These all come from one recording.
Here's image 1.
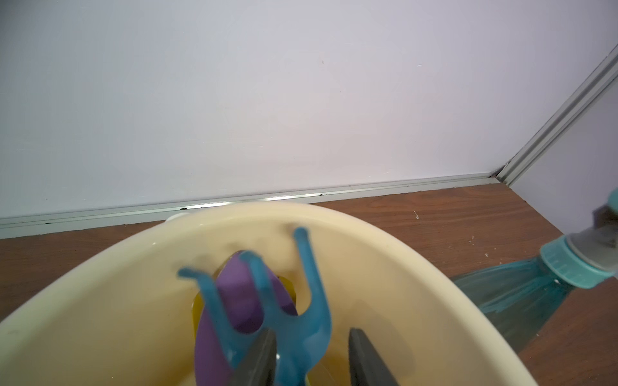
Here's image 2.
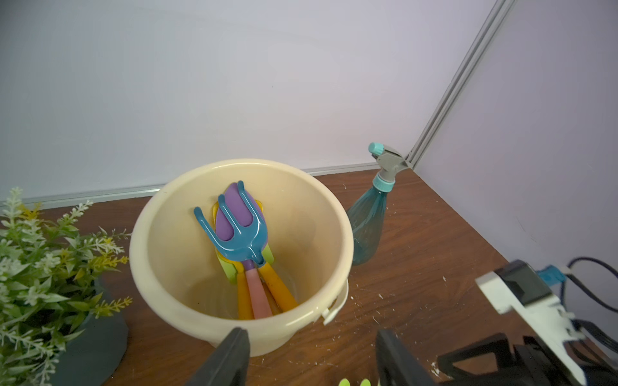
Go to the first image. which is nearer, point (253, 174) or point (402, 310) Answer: point (402, 310)
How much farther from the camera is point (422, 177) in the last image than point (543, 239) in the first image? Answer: 37.7 cm
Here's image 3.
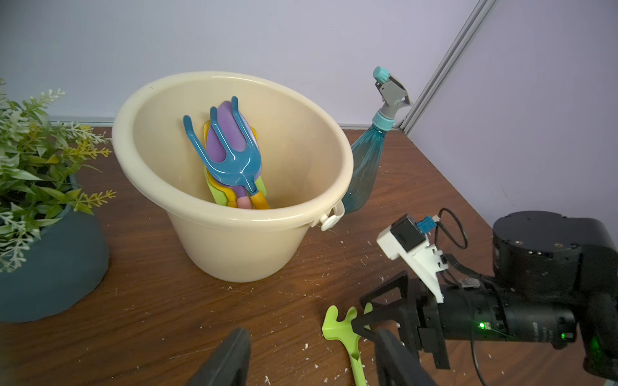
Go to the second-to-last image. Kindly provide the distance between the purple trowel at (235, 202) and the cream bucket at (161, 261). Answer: 11.2 cm
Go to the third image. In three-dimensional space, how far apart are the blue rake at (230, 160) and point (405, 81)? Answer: 62.9 cm
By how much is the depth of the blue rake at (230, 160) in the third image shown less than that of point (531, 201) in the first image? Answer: 23.8 cm
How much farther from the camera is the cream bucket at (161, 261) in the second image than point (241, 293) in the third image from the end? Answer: 7.0 cm
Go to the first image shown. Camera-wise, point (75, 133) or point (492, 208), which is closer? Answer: point (75, 133)
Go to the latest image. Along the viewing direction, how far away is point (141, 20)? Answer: 35.3 cm
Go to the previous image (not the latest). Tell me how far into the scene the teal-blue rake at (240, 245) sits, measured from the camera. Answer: 28.8 cm
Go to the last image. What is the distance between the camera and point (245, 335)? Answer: 8.6 cm
